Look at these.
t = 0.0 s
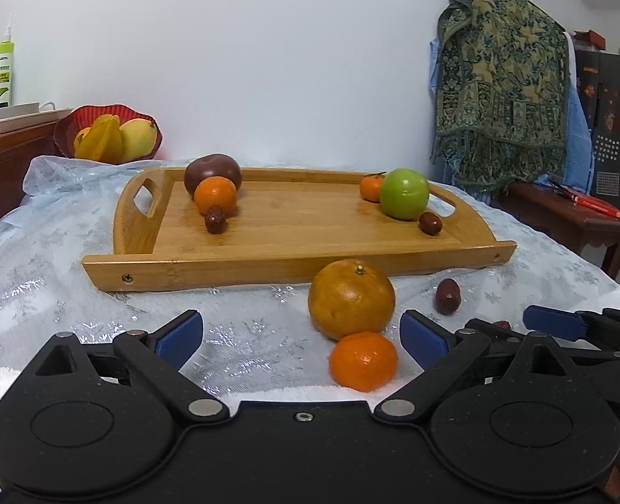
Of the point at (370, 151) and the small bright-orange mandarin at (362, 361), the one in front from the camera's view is the small bright-orange mandarin at (362, 361).
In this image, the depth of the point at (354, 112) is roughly 77.7 cm.
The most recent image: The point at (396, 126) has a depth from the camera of 82.3 cm.
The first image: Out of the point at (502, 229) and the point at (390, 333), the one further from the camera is the point at (502, 229).
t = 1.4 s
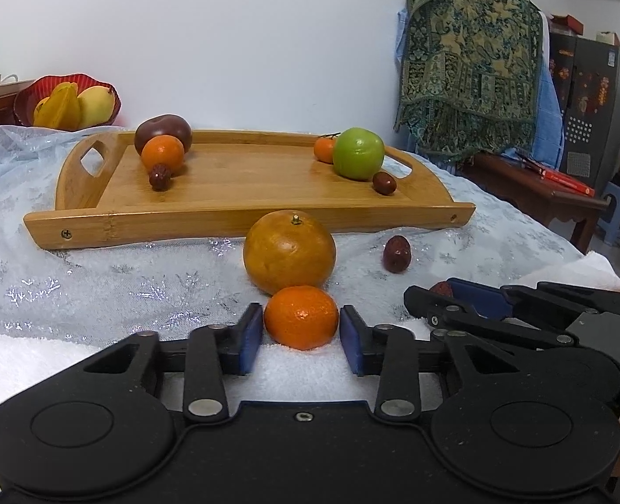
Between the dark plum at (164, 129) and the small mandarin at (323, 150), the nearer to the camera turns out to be the dark plum.
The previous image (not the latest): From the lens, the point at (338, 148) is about 80.9 cm away.
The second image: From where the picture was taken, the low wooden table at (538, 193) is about 58.8 cm away.
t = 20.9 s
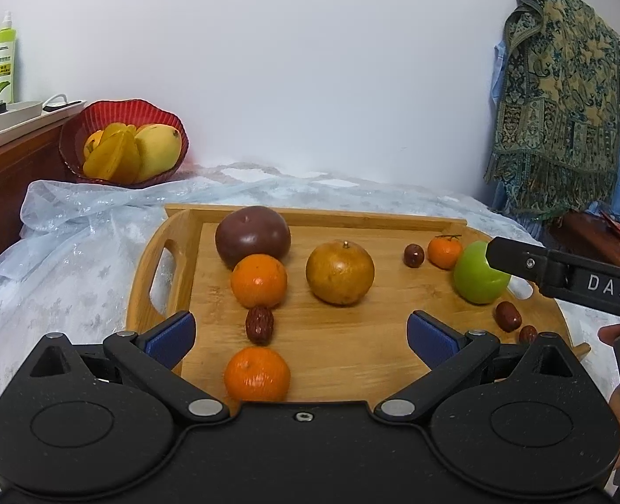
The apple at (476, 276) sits 27.3 cm from the camera.
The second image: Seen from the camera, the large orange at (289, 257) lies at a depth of 17.4 cm.
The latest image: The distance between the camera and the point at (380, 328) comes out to 25.0 cm.
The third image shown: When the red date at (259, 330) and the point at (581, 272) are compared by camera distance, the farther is the red date at (259, 330).
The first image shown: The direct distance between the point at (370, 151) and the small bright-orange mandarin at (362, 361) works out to 76.2 cm.
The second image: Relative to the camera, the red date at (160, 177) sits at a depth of 25.1 cm.
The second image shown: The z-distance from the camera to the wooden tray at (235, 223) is 21.5 cm.
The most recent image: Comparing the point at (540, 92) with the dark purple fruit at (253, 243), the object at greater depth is the point at (540, 92).
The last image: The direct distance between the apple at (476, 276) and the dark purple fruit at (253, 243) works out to 20.1 cm.
